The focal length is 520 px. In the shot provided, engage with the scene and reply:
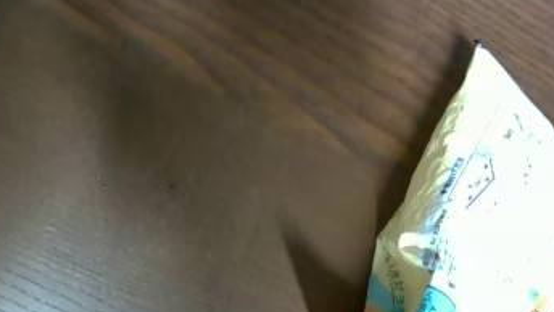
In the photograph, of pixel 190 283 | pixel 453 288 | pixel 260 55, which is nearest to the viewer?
pixel 453 288

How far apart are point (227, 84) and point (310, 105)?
0.151 ft

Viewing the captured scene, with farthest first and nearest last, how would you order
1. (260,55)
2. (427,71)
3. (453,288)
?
(427,71) → (260,55) → (453,288)

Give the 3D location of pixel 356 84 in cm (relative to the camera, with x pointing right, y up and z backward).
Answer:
(4.2, 3.9, -29.6)

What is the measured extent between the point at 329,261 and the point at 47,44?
0.599 ft

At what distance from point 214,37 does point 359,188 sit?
0.368ft

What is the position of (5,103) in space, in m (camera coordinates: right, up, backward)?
(-0.132, 0.026, -0.240)

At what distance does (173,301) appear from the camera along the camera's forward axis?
255mm

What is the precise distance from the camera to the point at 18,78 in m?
0.24

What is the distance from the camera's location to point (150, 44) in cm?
26.4

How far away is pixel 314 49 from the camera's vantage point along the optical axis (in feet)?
0.95

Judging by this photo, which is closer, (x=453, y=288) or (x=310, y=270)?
(x=453, y=288)

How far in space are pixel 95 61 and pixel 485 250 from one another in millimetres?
209

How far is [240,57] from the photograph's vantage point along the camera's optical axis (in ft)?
0.91

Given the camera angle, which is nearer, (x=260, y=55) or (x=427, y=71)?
(x=260, y=55)

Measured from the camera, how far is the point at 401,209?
25.4 cm

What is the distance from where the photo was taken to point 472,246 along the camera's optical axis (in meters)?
0.25

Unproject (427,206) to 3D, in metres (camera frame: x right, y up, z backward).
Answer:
(0.066, -0.023, -0.242)

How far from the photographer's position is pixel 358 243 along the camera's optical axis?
287mm

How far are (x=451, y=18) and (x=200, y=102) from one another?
0.513 ft

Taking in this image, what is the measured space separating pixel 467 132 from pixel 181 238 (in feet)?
0.48

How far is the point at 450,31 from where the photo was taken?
0.32m

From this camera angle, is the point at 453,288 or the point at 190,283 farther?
the point at 190,283
